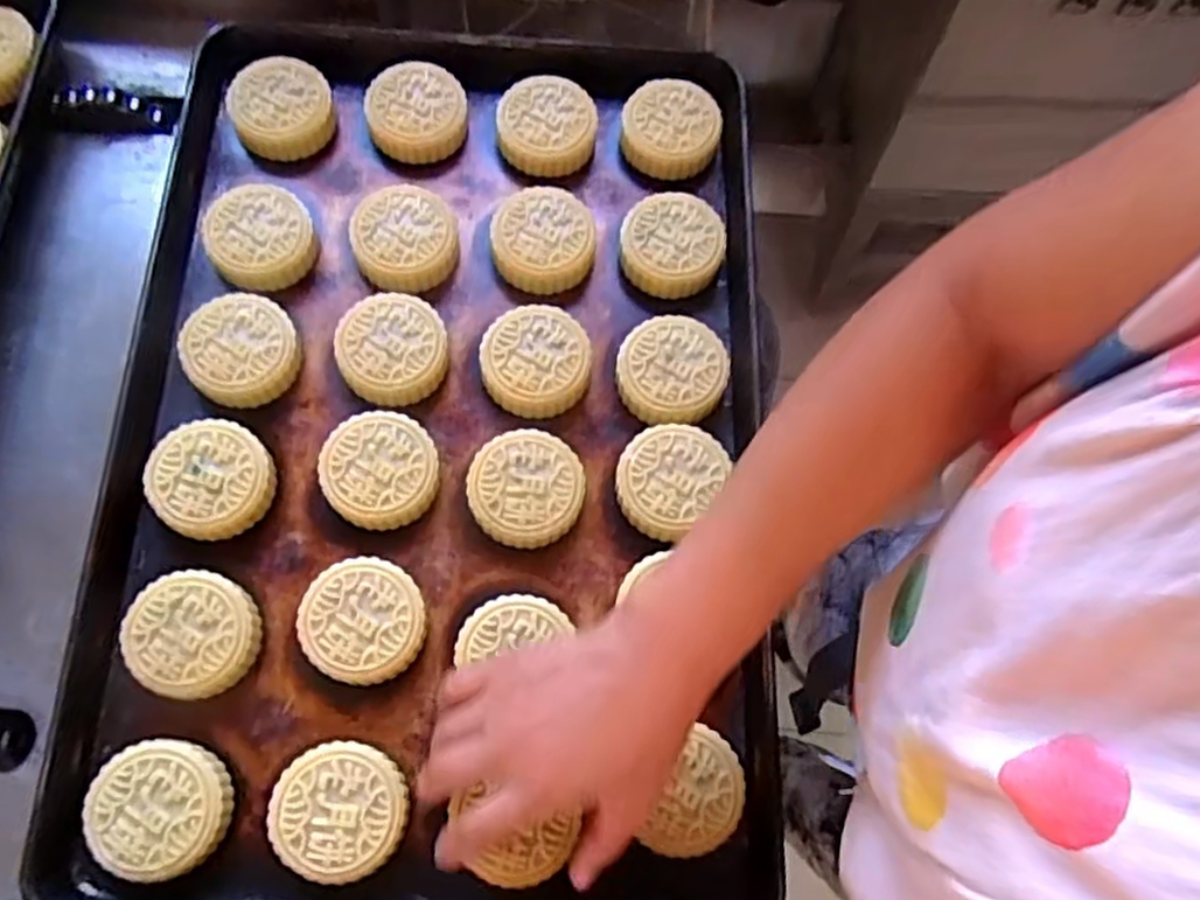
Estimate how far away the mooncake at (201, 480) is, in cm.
50.0
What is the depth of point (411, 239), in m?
0.545
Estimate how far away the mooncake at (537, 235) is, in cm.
56.4
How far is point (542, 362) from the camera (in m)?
0.525
